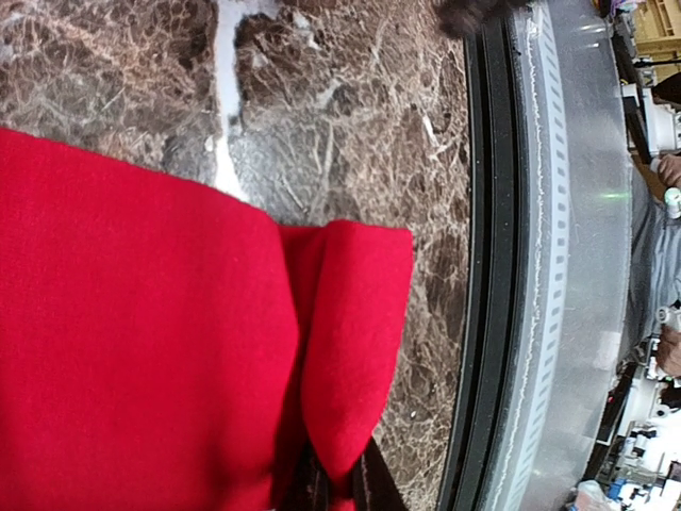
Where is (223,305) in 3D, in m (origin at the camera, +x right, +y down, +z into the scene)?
(-0.021, 0.009, 0.069)

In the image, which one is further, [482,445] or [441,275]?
[482,445]

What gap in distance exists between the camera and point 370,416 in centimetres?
7.7

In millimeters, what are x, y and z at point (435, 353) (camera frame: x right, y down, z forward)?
(38, 36, 127)

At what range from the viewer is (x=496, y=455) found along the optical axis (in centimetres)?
17.8

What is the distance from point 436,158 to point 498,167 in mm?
46

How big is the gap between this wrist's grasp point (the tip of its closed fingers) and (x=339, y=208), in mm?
65

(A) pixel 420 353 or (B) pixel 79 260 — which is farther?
(A) pixel 420 353

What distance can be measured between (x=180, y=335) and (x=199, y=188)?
28mm

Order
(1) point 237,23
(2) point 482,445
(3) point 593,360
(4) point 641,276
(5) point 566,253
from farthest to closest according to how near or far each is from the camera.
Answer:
(4) point 641,276, (3) point 593,360, (5) point 566,253, (2) point 482,445, (1) point 237,23

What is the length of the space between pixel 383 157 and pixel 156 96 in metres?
0.065

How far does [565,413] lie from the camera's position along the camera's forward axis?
25.9cm

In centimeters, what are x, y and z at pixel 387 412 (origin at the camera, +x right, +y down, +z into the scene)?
(1.9, 5.2, 11.4)

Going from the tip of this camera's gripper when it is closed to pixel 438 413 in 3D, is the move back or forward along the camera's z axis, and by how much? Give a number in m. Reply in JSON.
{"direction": "forward", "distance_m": 0.043}

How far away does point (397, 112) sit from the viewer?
107 millimetres

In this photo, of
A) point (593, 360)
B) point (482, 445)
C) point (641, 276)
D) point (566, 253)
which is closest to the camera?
point (482, 445)

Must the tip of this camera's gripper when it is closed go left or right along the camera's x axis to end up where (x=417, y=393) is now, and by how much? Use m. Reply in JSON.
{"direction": "right", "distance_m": 0.029}

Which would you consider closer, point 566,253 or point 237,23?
point 237,23

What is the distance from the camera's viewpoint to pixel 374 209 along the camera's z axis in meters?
0.103

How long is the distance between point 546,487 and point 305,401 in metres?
0.355

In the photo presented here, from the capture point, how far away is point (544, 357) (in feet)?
0.642

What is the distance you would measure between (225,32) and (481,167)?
109 mm

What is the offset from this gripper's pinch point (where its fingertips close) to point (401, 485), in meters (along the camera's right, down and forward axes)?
(0.026, 0.039, 0.034)

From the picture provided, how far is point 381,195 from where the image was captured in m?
0.105

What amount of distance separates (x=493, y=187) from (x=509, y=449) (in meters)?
0.150

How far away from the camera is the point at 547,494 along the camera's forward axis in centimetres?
28.7

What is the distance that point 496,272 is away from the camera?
0.150 metres
